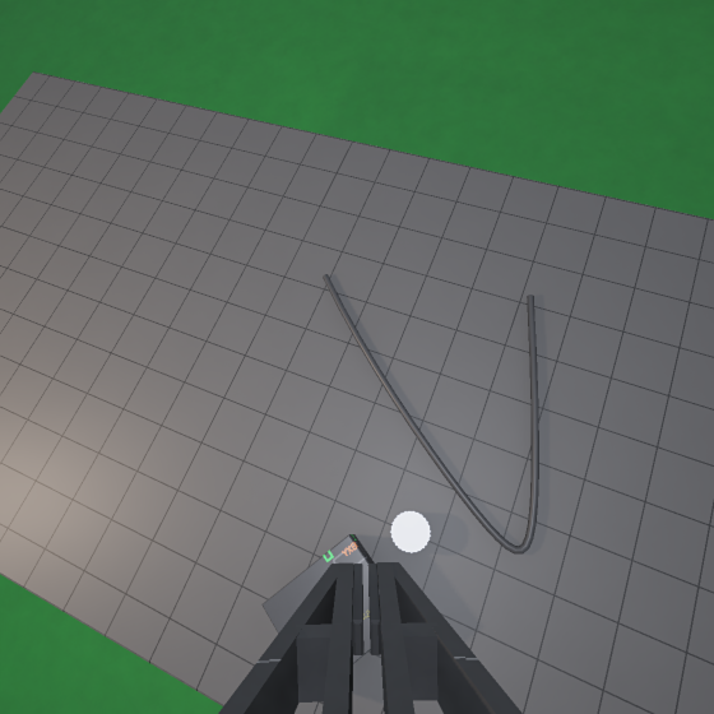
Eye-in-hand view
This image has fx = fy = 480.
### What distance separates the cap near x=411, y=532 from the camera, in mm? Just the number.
364

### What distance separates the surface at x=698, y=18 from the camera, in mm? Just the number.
1520

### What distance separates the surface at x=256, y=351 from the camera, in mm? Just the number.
456

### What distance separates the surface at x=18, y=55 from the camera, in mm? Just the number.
1951

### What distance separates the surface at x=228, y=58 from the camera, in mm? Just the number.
1767

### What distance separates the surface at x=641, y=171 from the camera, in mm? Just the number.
1356

